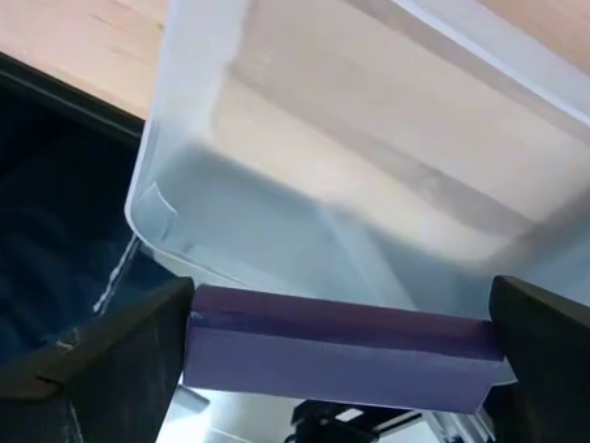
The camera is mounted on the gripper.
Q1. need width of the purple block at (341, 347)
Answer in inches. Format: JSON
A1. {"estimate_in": 0.9}

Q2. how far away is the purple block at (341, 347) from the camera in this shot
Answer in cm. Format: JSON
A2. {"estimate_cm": 9.7}

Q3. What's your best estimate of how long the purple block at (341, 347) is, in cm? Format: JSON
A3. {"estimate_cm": 7.4}

